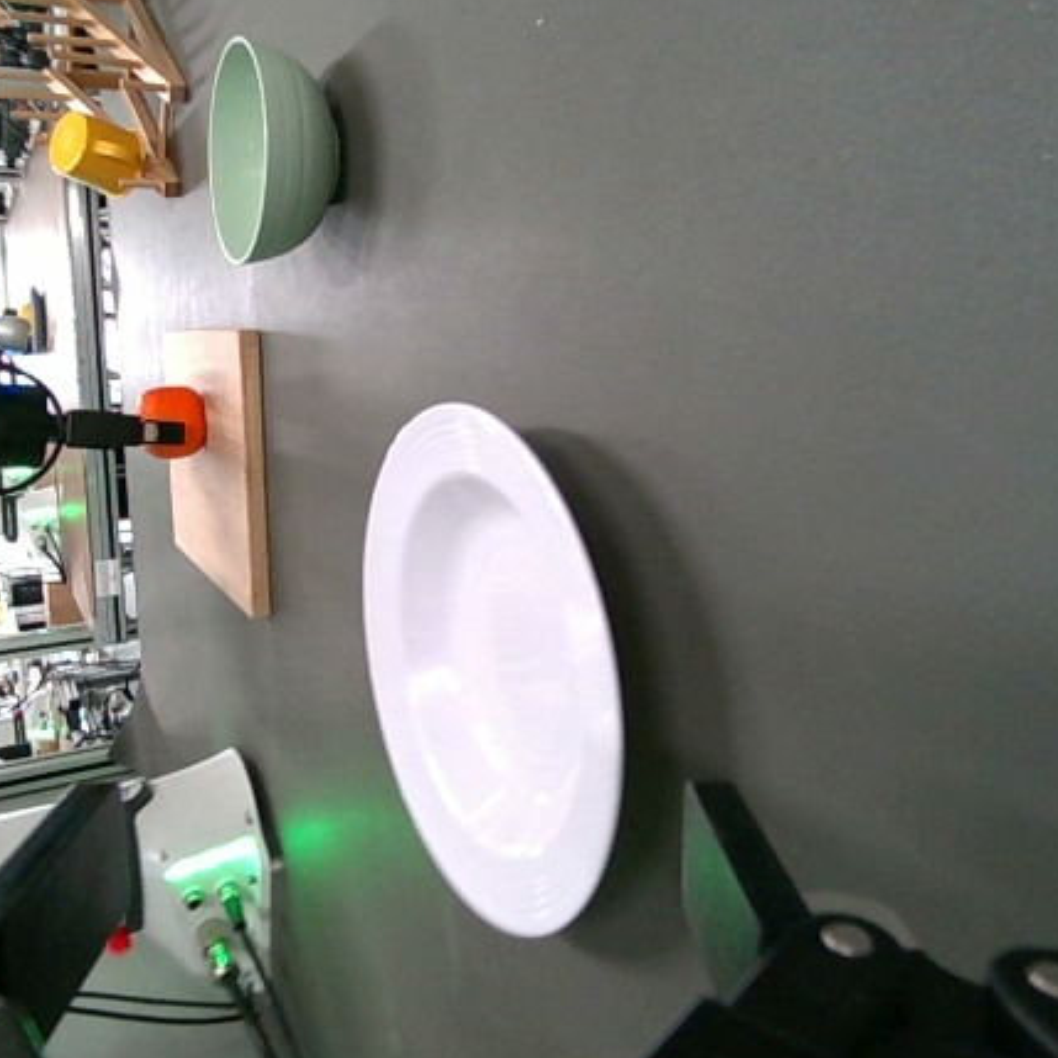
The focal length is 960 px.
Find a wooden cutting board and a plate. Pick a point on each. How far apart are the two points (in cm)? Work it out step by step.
Wooden cutting board: pixel (220, 484), depth ≈ 85.9 cm
Plate: pixel (487, 635), depth ≈ 44.4 cm
Offset across the image ≈ 23.3 cm
Depth offset = 85.9 - 44.4 = 41.5 cm
Distance = sqrt(offset across the image^2 + depth offset^2) = sqrt(23.3^2 + 41.5^2) = 47.6 cm
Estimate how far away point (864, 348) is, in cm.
25.7
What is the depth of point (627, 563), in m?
0.36
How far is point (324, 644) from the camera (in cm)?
68.0
